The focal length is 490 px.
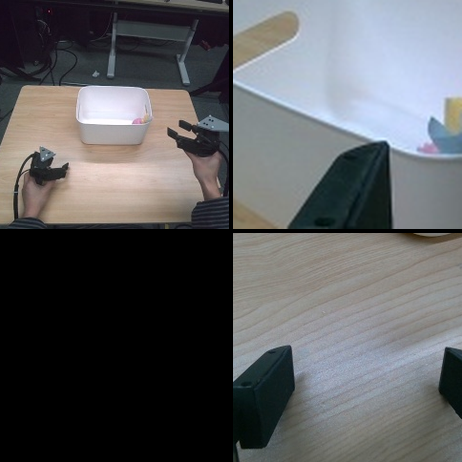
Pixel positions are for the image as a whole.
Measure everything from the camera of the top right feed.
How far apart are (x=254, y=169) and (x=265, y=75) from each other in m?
0.120

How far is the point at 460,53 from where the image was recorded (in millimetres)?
387

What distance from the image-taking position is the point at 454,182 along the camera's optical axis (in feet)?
0.672

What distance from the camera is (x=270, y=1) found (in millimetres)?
412

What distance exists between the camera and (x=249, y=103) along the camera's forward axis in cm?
27.1

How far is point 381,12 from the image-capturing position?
1.407 feet

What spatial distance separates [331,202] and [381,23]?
1.205 feet

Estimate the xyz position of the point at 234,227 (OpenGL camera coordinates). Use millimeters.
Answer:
(-83, -86, -394)

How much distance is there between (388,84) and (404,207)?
0.244m

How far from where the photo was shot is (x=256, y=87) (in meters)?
0.427

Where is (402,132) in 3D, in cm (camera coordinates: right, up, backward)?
(4.9, -1.6, -44.6)

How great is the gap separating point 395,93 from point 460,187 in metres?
0.261

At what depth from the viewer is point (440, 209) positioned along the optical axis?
21.7 cm

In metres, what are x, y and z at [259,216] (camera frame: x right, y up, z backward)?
(-0.066, -0.079, -0.398)

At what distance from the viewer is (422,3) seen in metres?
0.393

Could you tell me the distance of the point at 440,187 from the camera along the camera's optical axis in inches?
8.17
